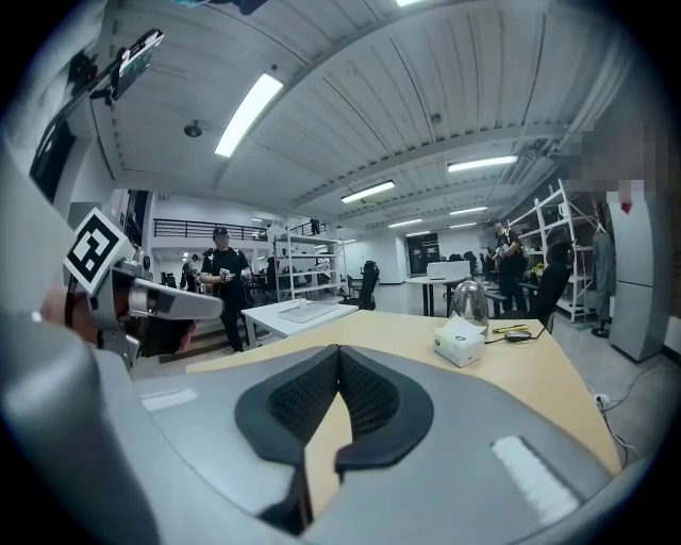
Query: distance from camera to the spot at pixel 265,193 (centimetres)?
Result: 327.2
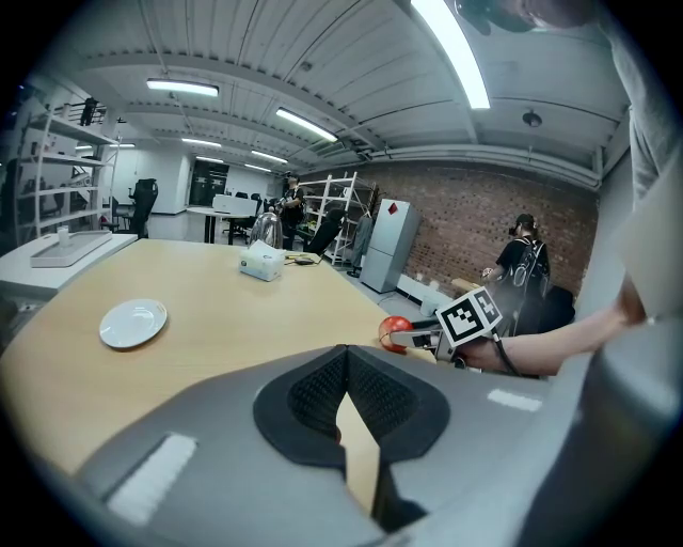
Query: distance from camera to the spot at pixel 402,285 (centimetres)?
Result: 287.9
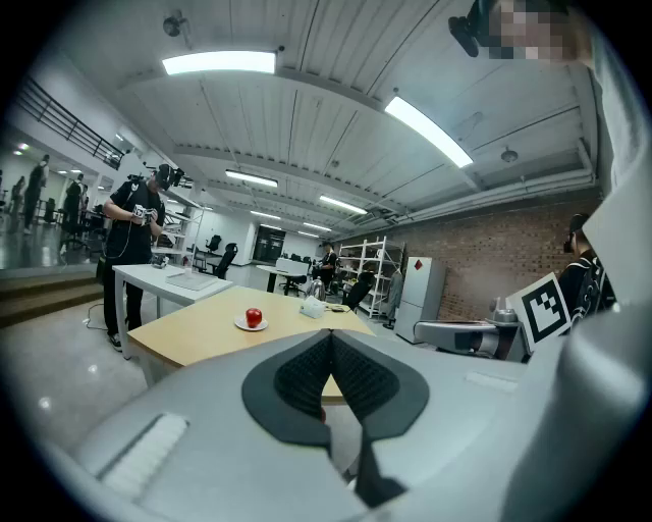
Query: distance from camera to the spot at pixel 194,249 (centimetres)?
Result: 342.2
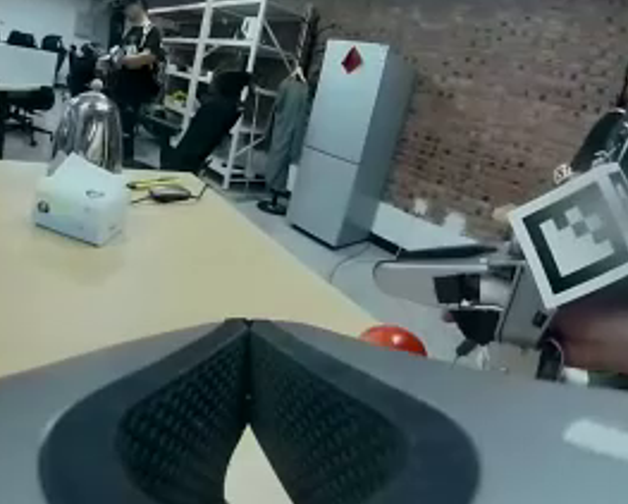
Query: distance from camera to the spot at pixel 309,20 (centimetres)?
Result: 305.3
